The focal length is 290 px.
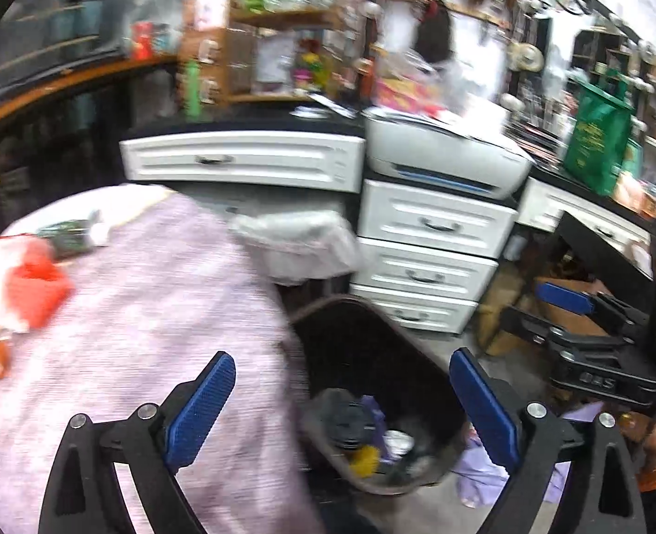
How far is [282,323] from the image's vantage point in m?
0.224

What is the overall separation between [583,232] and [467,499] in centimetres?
81.0

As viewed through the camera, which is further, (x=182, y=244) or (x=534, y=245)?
(x=534, y=245)

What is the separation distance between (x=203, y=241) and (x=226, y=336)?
0.435ft

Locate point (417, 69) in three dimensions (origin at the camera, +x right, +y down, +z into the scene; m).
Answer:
(0.209, -0.478, 0.540)

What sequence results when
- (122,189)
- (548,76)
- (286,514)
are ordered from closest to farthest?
(286,514)
(122,189)
(548,76)

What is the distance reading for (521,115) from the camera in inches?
28.63

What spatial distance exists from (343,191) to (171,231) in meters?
0.523

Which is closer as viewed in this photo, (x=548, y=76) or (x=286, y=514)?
(x=286, y=514)

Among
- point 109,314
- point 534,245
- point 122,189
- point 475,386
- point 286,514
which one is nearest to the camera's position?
point 475,386

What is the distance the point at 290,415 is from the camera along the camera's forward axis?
0.167 m

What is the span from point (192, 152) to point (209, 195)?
246 mm

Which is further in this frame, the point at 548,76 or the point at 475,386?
the point at 548,76

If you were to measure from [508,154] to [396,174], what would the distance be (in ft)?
0.950

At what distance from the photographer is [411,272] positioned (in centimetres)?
85.3

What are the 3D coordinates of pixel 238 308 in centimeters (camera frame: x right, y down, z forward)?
(-7.1, 3.2, 21.6)

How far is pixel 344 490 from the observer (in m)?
0.273

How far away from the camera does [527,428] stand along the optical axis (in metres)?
0.056

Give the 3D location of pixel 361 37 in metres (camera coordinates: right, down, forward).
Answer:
(0.098, -0.757, 0.705)

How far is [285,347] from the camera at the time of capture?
0.208m

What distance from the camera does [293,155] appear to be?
68.7 cm

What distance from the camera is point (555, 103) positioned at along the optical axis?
2.220 ft

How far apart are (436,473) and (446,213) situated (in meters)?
0.640
